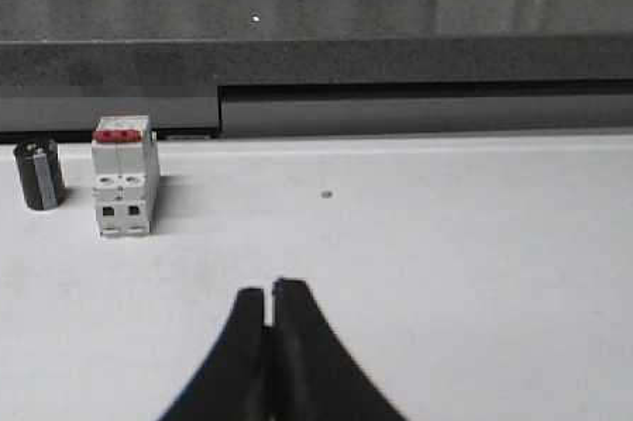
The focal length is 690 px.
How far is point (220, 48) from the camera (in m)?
0.554
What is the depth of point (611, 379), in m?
0.369
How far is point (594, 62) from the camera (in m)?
0.559
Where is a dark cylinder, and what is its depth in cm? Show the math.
Pixel: (35, 154)
Edge pixels: (33, 140), (46, 209)
Apparent size = √((46 − 33)² + (209 − 140)²) = 70 px
Real size ≈ 5.1 cm
Depth = focal length × real size / apparent size = 690 × 5.1 / 70 = 50.3 cm
